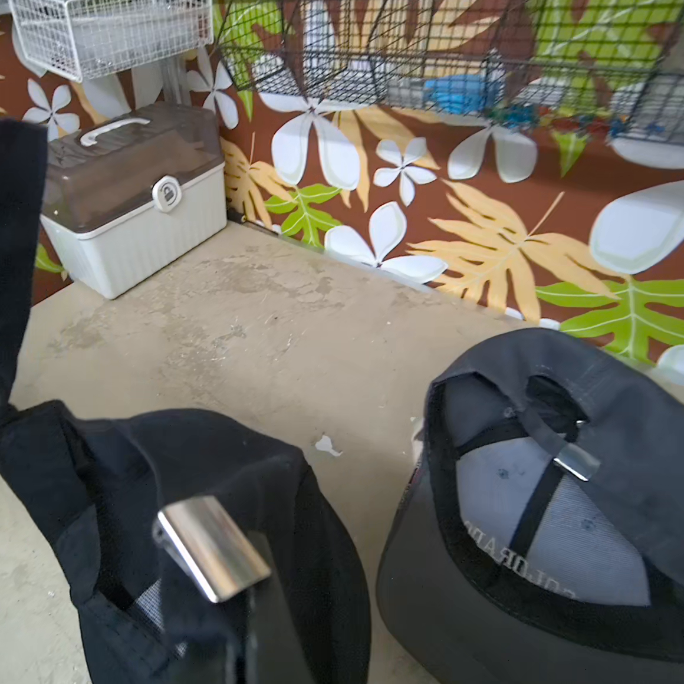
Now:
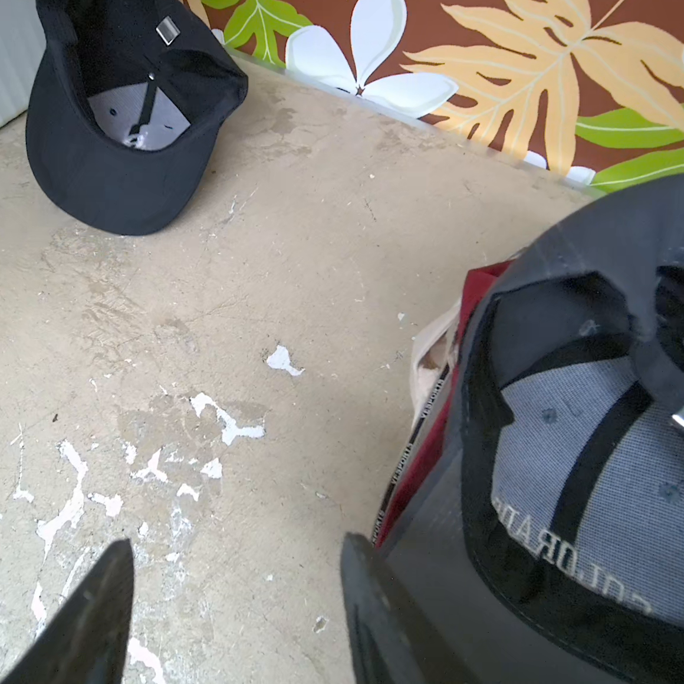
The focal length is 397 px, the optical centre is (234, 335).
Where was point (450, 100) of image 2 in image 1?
[444, 273]
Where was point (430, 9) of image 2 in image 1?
[421, 220]
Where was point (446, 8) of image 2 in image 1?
[431, 220]
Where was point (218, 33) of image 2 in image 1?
[277, 227]
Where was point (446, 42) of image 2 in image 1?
[434, 238]
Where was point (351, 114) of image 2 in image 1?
[372, 280]
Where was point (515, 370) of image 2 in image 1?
[467, 437]
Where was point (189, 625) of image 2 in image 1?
hidden
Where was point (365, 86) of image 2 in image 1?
[382, 262]
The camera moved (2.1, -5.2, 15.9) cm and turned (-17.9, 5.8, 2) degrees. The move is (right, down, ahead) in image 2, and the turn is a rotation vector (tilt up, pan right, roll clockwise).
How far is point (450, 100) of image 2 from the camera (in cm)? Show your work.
Same point in image 1: (444, 273)
Lens distortion: small, but non-square pixels can throw off triangulation
Depth ≈ 46.2 cm
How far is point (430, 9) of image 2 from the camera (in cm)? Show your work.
Same point in image 1: (421, 220)
Lens distortion: small, but non-square pixels can throw off triangulation
Depth ≈ 41.6 cm
